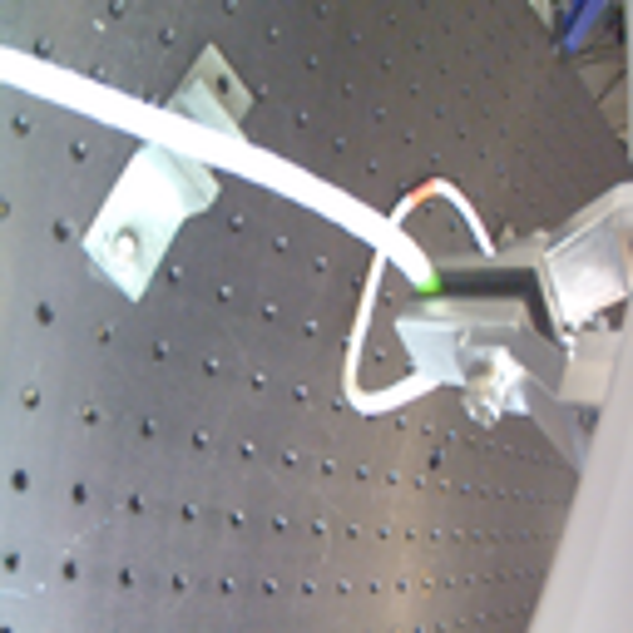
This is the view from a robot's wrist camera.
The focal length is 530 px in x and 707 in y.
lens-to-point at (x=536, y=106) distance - 0.405 m
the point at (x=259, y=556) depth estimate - 0.247 m
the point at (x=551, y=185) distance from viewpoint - 0.417 m
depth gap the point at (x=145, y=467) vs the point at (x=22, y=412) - 0.031 m
